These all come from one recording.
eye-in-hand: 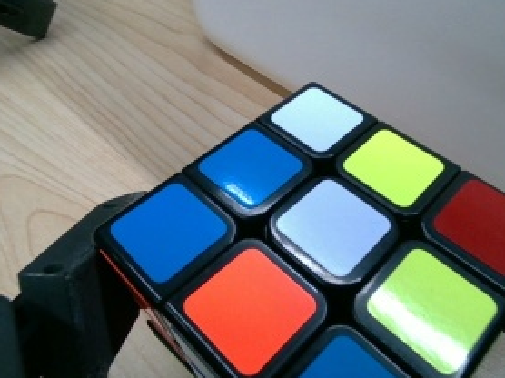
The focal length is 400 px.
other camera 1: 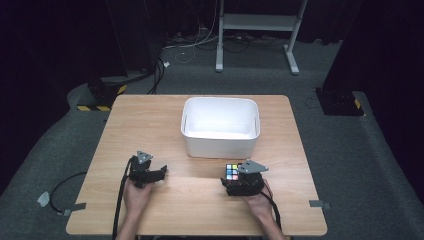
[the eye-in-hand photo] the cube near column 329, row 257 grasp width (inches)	0.7
